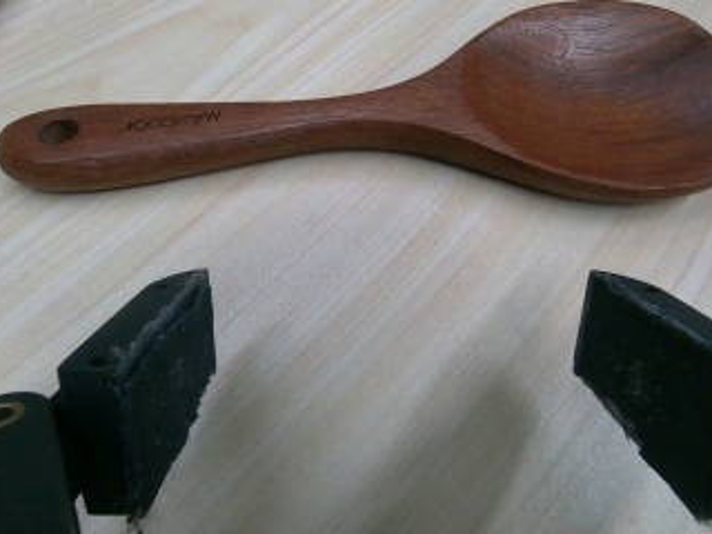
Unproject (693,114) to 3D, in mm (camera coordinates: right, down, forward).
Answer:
(102, -46, 145)

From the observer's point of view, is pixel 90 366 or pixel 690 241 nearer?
pixel 90 366

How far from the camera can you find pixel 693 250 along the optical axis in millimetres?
135

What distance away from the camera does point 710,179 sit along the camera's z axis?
0.424ft

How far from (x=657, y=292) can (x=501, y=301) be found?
4.5cm

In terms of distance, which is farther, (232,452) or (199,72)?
(199,72)

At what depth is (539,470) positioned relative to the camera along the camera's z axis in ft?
0.350

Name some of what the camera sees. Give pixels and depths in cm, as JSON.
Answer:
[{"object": "dark wooden rice spoon", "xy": [406, 105], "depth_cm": 13.4}]

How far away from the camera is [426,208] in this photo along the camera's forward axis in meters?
0.136

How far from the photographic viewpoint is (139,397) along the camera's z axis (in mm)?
66

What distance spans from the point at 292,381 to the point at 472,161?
3.04 inches

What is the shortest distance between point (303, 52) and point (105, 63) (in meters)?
0.064

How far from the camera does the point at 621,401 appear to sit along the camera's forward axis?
8.2 centimetres

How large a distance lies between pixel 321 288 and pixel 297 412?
3.1cm

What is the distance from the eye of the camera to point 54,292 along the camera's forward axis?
0.118 m

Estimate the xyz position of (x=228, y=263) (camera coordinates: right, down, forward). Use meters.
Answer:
(-0.033, -0.001, 0.125)

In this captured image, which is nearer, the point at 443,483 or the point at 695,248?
the point at 443,483

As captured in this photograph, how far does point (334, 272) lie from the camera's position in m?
0.125
